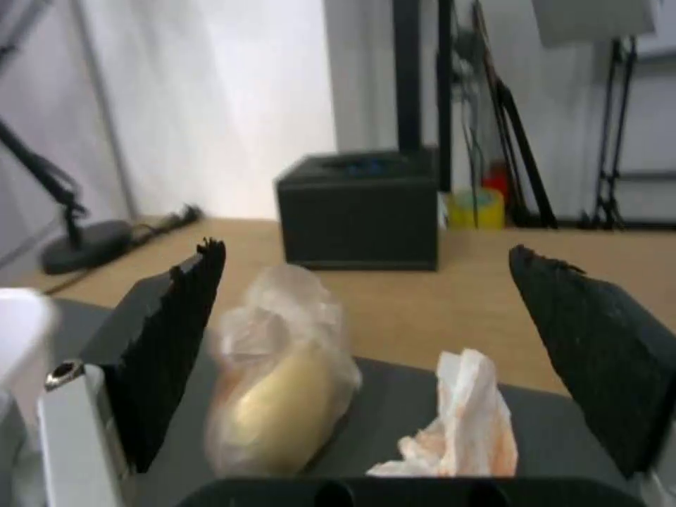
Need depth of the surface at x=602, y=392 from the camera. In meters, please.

0.081

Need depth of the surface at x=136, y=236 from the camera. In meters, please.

0.662

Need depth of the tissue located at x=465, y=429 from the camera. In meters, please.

0.189

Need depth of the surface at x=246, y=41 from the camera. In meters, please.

0.578

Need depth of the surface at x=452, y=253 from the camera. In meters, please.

0.420

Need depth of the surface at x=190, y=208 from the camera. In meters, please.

0.710

